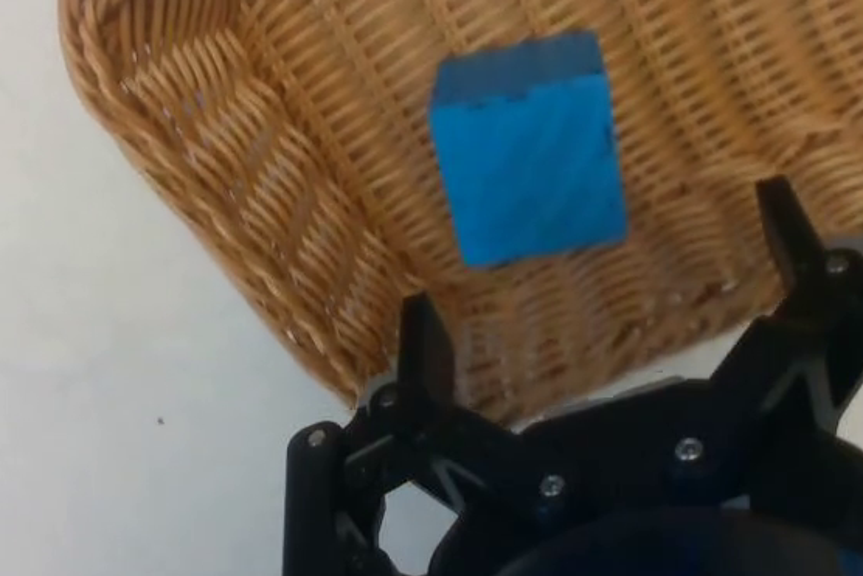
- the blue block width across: 4.9 cm
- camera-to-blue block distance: 25.9 cm
